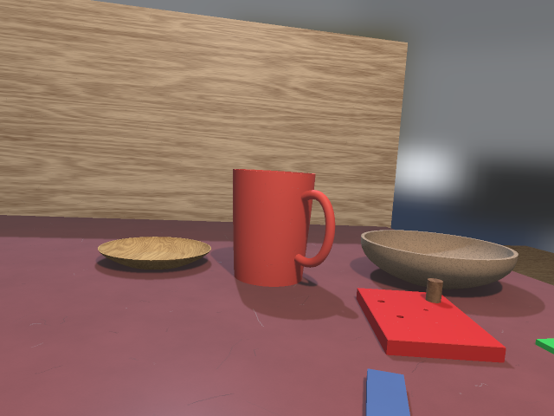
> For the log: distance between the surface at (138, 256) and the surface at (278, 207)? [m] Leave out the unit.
0.216
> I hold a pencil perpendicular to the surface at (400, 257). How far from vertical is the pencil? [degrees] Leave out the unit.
81
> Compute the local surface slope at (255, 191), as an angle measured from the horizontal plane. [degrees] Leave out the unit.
87
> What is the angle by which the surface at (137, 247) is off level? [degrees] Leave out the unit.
30
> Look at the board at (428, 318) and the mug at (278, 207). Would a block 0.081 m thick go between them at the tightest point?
no
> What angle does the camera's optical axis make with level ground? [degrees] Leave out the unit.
6
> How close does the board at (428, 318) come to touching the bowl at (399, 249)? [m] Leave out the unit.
0.019
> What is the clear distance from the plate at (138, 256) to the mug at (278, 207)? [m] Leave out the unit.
0.038
